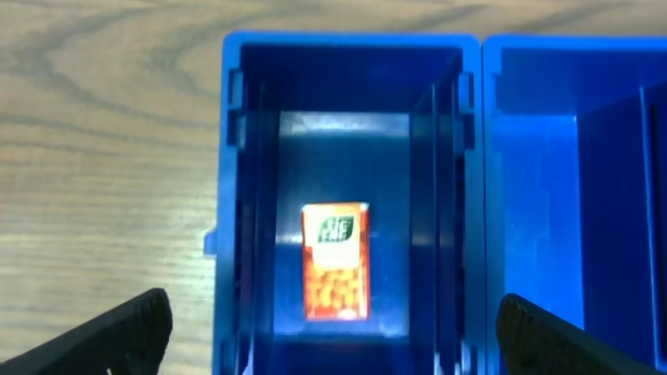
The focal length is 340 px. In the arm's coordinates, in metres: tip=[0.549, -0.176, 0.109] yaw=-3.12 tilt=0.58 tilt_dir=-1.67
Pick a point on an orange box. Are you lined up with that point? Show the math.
Orange box: pixel (335, 222)
Where the gripper would land: (324, 279)
Error right in the picture ≈ 0.005 m
Error up in the picture ≈ 0.027 m
Picture right, in the arm's axes = (cos(yaw), sin(yaw)) = (cos(-3.12), sin(-3.12)) = (-1.000, -0.022)
Picture up, in the arm's axes = (-sin(yaw), cos(yaw)) = (0.022, -1.000)
Move = error right × picture right + error up × picture up = 0.005 × (-1.000, -0.022) + 0.027 × (0.022, -1.000) = (-0.004, -0.027) m
Goal = tip + move = (0.549, -0.176) + (-0.004, -0.027) = (0.545, -0.203) m
Length of the move = √((-0.004)² + (-0.027)²) = 0.027 m
Lined up (within 0.02 m)? 0.027 ≥ 0.02, so no
